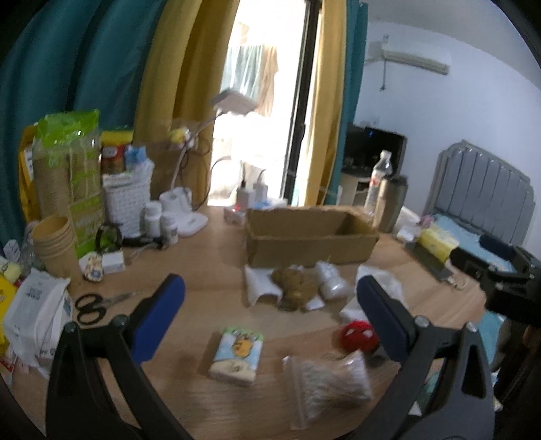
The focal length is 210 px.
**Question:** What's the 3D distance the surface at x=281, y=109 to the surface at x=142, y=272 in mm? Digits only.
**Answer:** 1749

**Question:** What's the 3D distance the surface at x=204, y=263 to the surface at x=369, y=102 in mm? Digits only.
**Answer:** 2386

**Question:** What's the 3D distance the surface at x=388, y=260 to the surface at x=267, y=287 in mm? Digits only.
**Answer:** 311

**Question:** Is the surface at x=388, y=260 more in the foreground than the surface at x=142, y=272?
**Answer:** no

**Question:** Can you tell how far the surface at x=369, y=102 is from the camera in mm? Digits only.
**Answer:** 1849

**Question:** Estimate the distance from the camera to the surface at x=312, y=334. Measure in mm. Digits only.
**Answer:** 241

